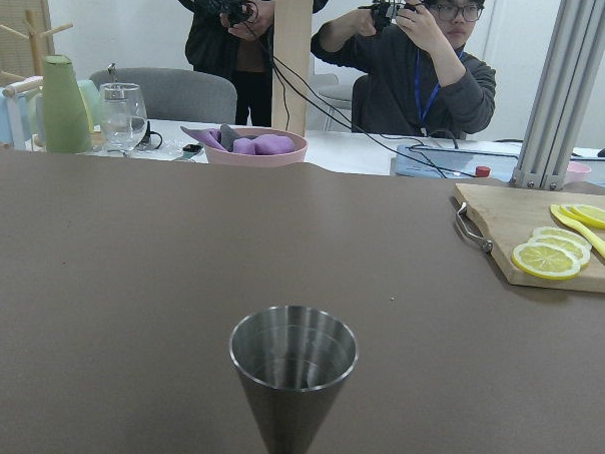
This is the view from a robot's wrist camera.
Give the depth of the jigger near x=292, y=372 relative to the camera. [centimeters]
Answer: 19.5 cm
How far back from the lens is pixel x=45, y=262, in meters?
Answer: 0.431 m
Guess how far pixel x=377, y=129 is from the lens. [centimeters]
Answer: 145.1 cm
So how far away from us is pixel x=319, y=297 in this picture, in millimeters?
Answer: 406 mm
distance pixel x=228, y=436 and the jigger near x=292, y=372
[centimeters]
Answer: 10.3 cm
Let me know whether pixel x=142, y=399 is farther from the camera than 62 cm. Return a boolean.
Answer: false
